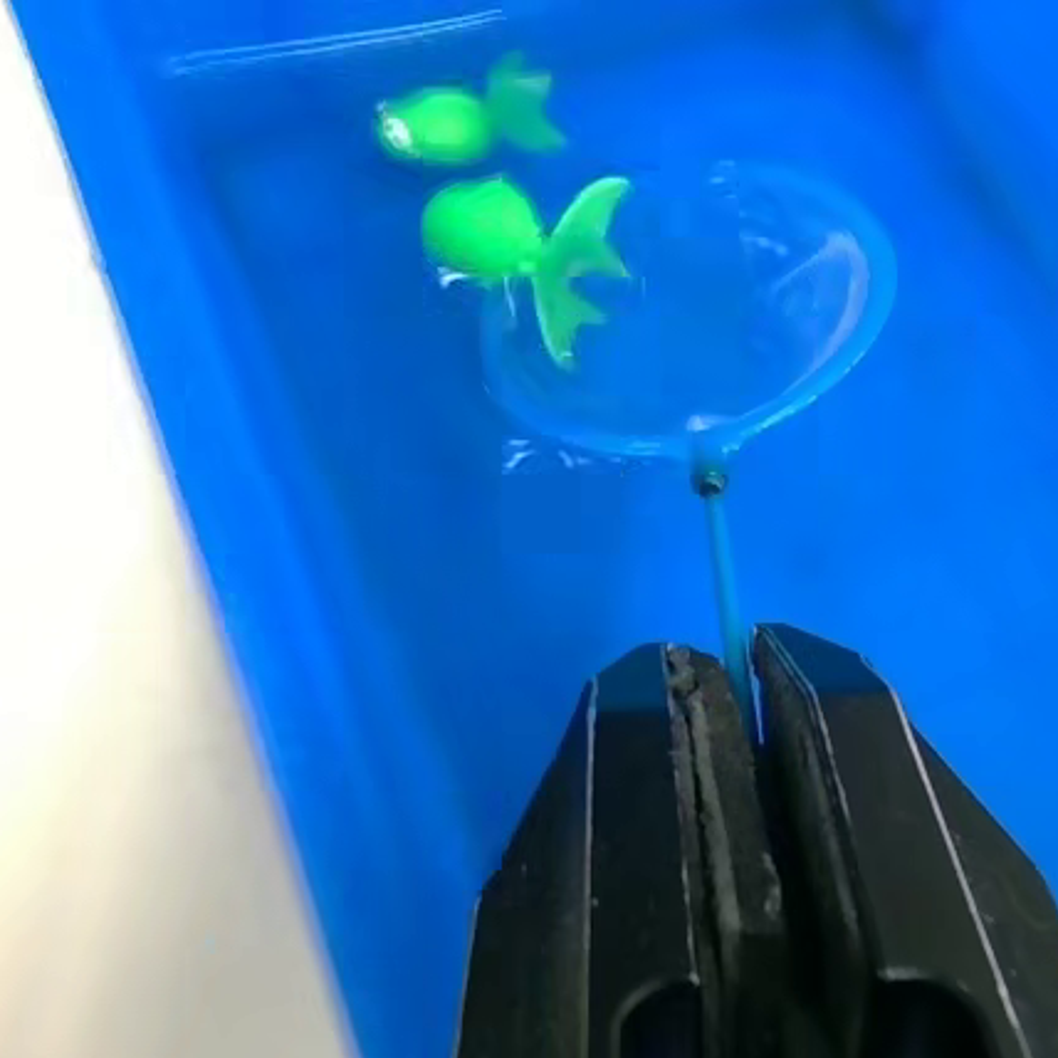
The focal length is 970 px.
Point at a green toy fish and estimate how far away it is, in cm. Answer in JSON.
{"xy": [438, 124], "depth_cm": 18.7}
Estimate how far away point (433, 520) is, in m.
0.16
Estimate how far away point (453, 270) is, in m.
0.18
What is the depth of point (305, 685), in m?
0.12
